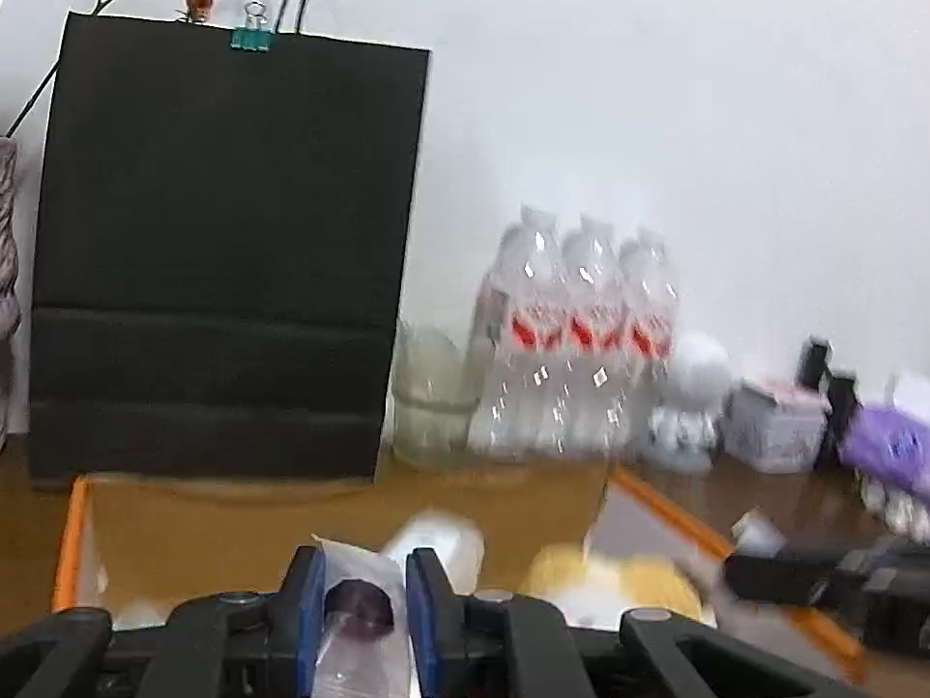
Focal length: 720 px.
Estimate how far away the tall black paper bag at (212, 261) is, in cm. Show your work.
Physical size ≈ 24.8 cm
Endpoints: (36, 243), (400, 281)
Size in pixels = sqrt((400 - 36)^2 + (281 - 243)^2) = 366 px
Depth = focal length * physical size / size in pixels = 720 * 24.8 / 366 = 48.8 cm
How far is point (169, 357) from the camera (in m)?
0.48
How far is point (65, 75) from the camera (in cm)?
40.8
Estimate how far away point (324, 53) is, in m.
0.45
